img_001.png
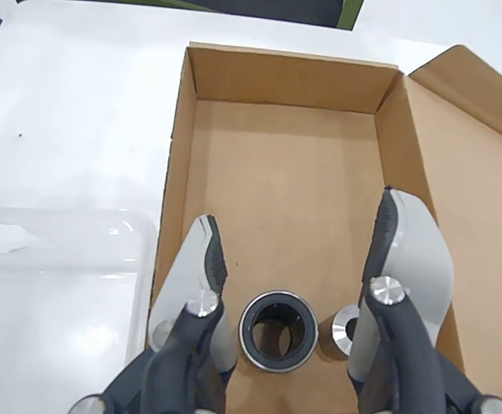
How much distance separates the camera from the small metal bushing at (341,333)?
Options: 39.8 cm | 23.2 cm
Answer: 23.2 cm
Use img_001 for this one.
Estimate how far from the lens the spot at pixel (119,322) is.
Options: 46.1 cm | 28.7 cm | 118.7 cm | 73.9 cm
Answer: 28.7 cm
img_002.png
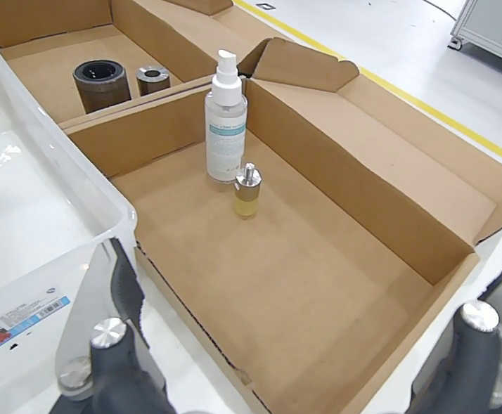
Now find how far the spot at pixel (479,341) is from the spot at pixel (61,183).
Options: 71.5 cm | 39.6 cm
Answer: 39.6 cm
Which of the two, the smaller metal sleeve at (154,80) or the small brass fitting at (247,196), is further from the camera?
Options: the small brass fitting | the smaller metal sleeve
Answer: the smaller metal sleeve
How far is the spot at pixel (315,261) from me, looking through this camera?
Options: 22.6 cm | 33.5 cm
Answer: 33.5 cm
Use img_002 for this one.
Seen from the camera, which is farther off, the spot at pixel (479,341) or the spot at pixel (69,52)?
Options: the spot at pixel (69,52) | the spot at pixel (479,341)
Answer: the spot at pixel (69,52)
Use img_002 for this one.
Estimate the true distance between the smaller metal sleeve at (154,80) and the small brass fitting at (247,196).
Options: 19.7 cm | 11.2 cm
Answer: 19.7 cm
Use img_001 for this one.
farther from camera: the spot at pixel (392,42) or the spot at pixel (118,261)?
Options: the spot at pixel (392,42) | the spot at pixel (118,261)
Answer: the spot at pixel (392,42)
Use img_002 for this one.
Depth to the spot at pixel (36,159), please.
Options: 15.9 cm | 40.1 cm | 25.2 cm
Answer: 40.1 cm
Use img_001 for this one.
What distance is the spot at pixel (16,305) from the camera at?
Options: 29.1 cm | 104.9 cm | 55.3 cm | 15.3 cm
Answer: 29.1 cm
